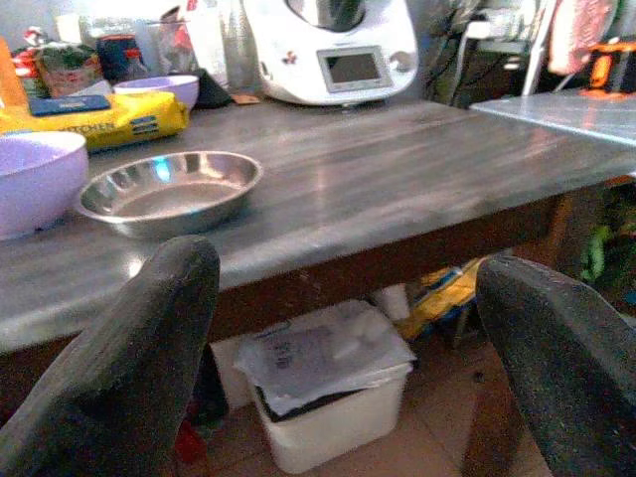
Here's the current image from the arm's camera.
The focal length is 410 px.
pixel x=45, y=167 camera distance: 0.305 m.
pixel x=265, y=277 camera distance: 0.320 m.
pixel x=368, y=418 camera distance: 0.847 m.
